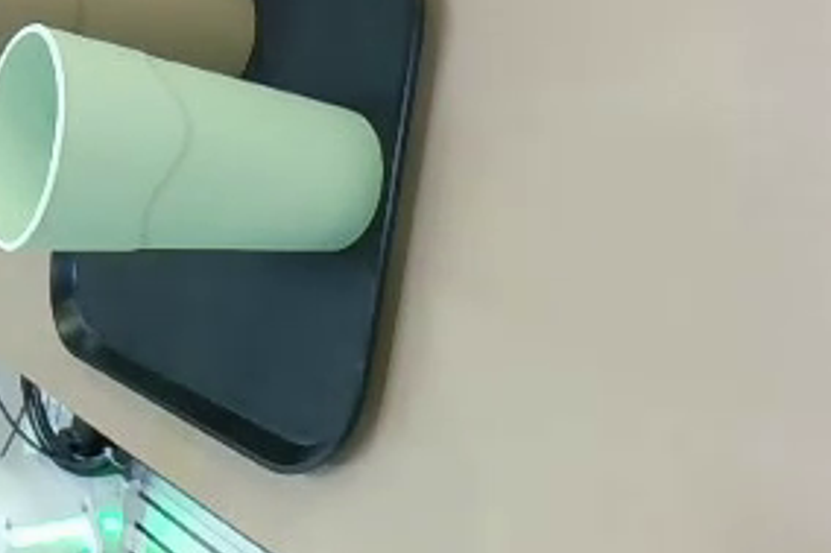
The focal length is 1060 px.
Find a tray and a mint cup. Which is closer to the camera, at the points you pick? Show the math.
Tray: pixel (247, 343), depth: about 54.8 cm
Mint cup: pixel (115, 147), depth: about 37.7 cm
Comparison: 37.7 < 54.8
Closer: mint cup
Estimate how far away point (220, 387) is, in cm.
56.8
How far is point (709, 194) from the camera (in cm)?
33.0
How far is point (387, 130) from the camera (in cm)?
46.2
